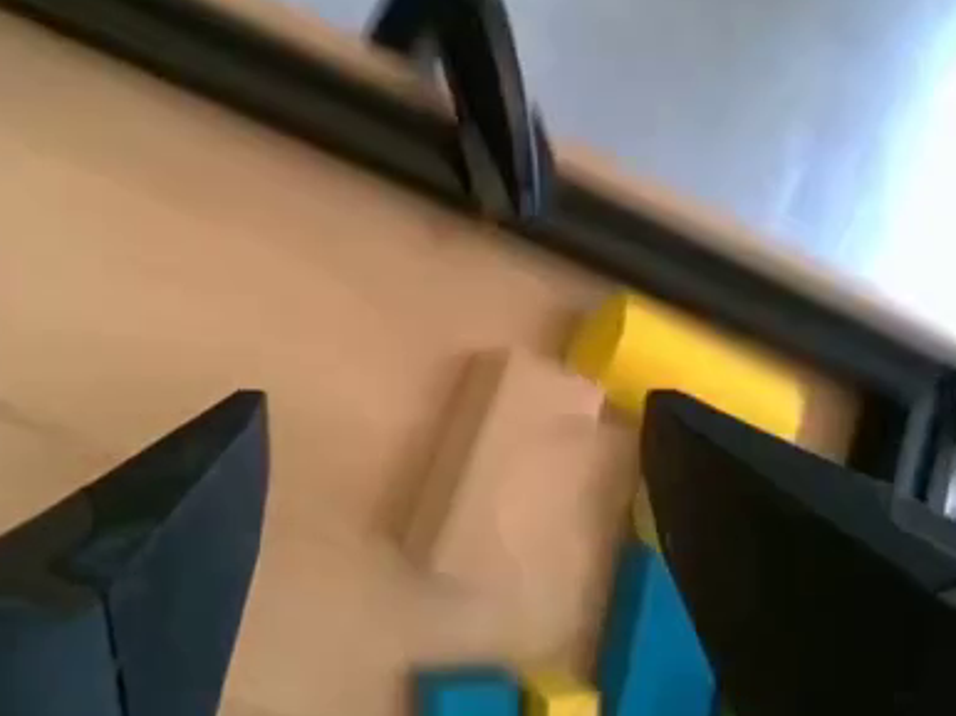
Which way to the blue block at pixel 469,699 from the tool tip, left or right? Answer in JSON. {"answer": "right"}
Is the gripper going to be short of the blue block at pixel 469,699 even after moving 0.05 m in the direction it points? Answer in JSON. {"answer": true}
